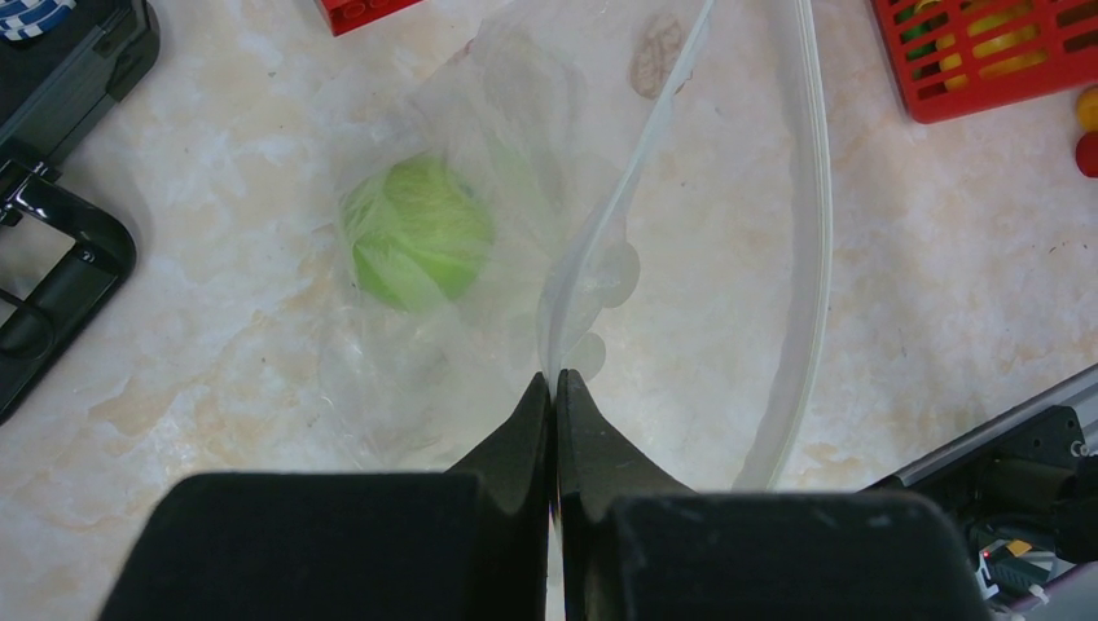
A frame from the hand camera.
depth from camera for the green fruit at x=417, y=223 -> 302 millimeters
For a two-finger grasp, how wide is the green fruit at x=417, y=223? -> 81 millimeters
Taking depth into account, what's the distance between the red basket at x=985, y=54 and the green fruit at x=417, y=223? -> 373 millimeters
